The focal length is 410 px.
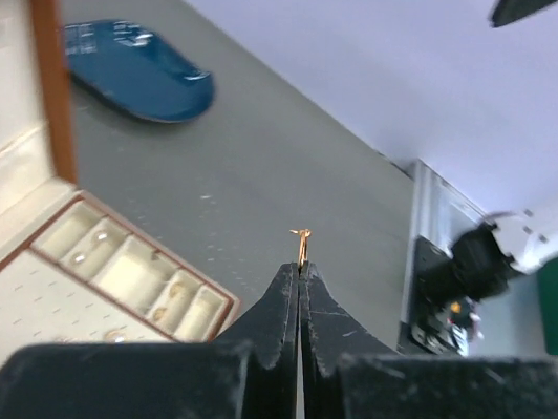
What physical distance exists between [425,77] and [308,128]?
0.23 meters

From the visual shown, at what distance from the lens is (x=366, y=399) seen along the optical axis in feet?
0.10

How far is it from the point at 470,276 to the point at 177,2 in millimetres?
606

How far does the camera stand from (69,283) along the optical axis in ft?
0.99

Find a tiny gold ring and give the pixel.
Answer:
[304,237]

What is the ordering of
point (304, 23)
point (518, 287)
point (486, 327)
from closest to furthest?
point (486, 327) < point (304, 23) < point (518, 287)

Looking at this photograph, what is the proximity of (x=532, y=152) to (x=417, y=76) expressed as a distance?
26.7 cm

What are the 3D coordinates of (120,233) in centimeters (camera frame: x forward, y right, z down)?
(34.6, -13.2, 2.0)

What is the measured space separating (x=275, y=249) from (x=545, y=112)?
21.78 inches

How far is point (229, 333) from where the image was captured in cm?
8.5

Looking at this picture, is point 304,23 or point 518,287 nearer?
point 304,23

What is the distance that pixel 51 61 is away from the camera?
10.49 inches

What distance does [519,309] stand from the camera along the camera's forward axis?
0.73m

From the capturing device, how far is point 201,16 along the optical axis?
688 mm

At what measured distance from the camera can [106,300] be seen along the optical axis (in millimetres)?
308

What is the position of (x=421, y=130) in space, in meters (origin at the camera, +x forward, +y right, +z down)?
(0.787, 0.276, -0.153)

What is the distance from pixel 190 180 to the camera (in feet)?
1.61

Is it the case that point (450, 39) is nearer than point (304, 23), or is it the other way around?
point (450, 39)
